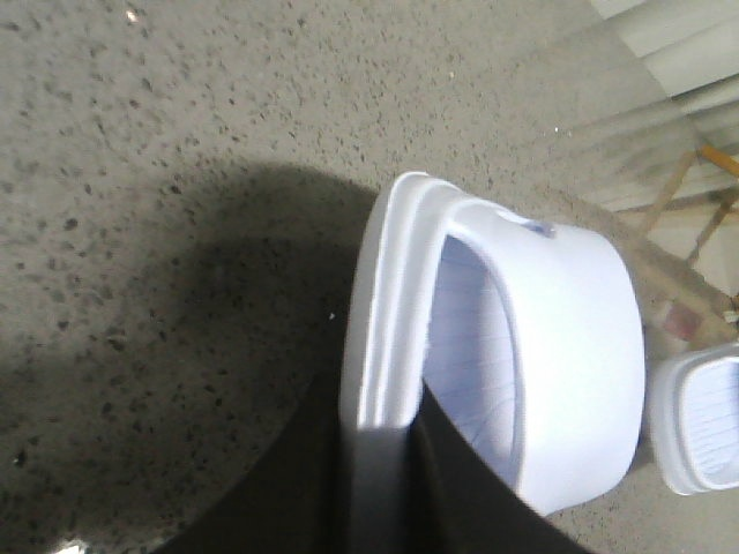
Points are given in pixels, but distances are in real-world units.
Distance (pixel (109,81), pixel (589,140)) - 40.4 centimeters
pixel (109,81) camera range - 14.5 centimeters
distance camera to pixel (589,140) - 46.4 centimeters
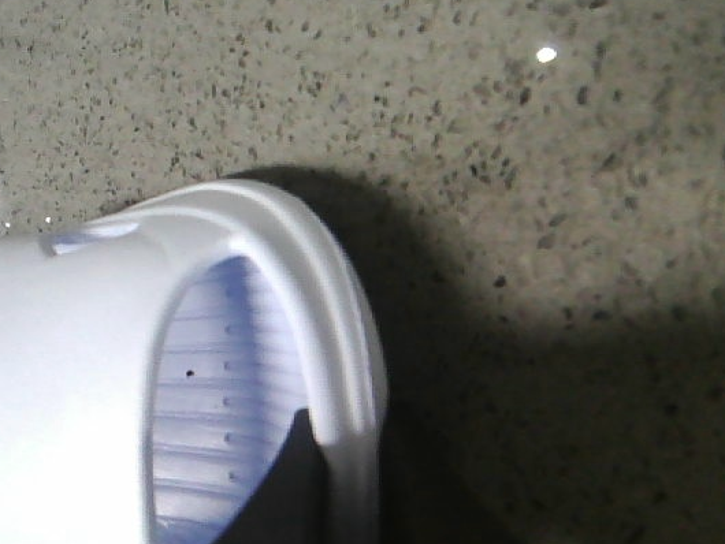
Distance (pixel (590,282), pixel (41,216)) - 20.0 centimeters
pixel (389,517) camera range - 7.9 centimeters
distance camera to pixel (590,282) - 11.5 centimeters
